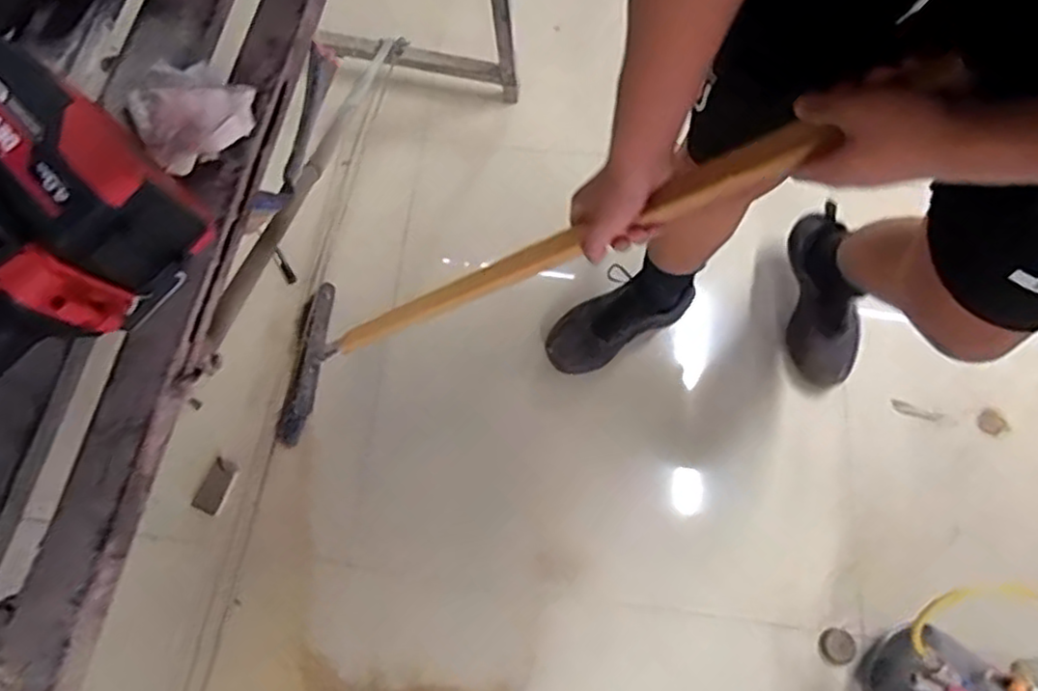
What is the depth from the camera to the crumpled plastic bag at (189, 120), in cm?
39.8
